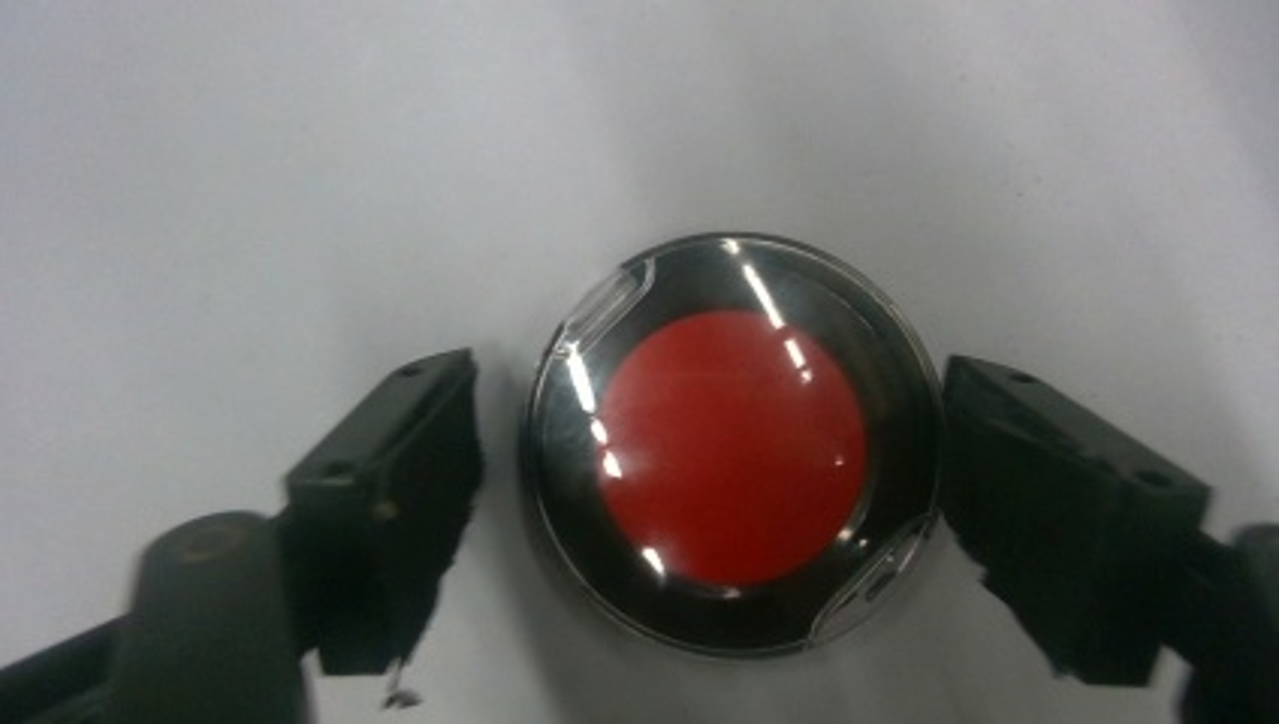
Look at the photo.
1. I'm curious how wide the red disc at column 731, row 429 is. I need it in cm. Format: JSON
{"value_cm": 3.9}
